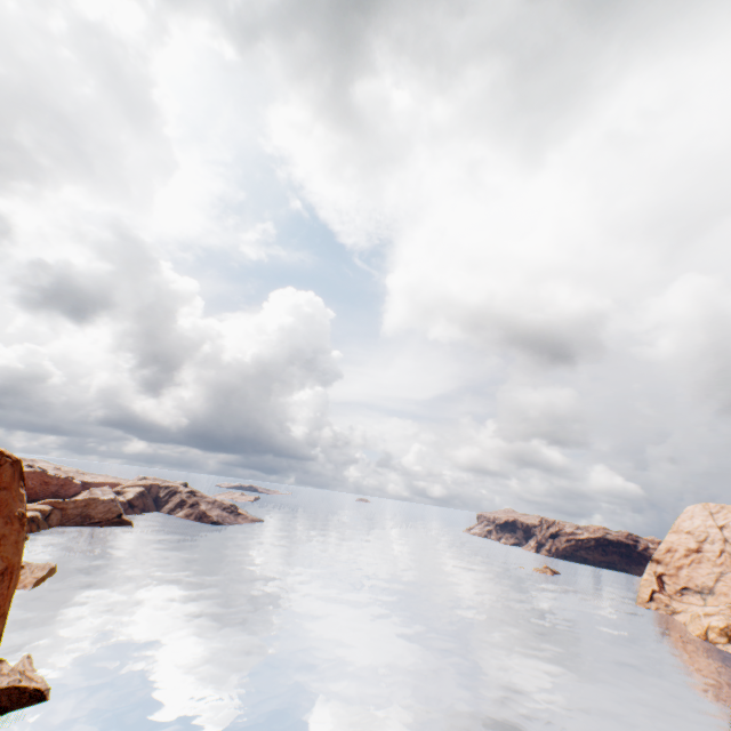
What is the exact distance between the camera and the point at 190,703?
33.3 m

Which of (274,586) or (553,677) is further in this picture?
(274,586)

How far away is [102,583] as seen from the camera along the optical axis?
193ft

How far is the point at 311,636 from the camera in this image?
50031 millimetres

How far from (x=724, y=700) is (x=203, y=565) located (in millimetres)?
85165

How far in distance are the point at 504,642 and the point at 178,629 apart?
4783 centimetres

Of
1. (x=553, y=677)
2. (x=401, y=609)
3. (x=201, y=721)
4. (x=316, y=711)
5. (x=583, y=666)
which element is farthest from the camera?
(x=401, y=609)

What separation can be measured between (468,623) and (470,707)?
2737cm

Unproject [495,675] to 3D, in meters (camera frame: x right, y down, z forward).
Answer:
(16.39, 39.21, 46.22)

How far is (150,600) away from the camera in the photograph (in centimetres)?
5478

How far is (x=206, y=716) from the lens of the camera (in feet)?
104

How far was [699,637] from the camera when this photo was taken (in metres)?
73.2

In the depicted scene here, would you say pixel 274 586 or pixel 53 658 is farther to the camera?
pixel 274 586

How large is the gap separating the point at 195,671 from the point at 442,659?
30.7 metres

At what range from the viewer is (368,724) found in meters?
33.7

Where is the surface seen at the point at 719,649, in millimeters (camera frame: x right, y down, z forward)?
(65648, 52709, 67875)

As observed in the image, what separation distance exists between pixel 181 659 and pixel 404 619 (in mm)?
35563

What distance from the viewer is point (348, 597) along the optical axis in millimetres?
68188

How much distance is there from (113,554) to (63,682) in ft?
159

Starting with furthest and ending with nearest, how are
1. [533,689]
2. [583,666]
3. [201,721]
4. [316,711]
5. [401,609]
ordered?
[401,609] → [583,666] → [533,689] → [316,711] → [201,721]

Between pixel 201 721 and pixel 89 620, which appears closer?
pixel 201 721

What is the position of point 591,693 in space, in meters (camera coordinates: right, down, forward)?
(27.75, 40.40, 44.97)

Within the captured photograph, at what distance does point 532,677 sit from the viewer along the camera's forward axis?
47031 millimetres
